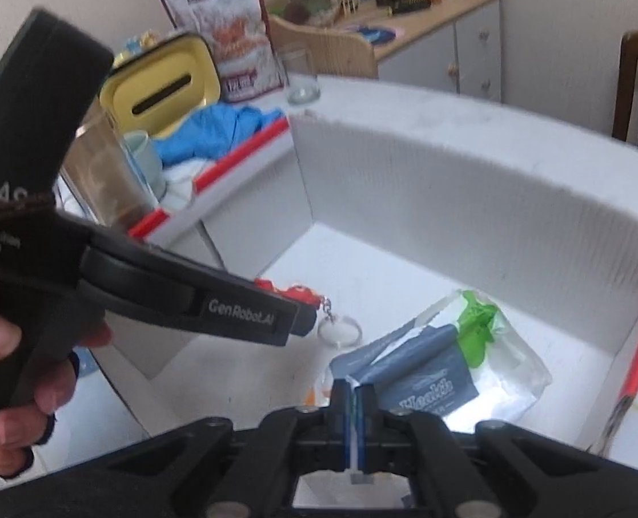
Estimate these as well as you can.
real distance point (614, 309) to point (189, 337) (centimeters) ... 29.8
real distance point (227, 79) to point (115, 206) (centimeters) ... 35.3
real distance point (592, 461) to point (26, 205) (centimeters) ... 14.4
lens-to-point (26, 205) distance (centimeters) ... 9.4
front-most of point (189, 337), point (191, 331) ... point (191, 331)
d_depth(point (115, 206), point (614, 309)) (centimeters) ... 13.6
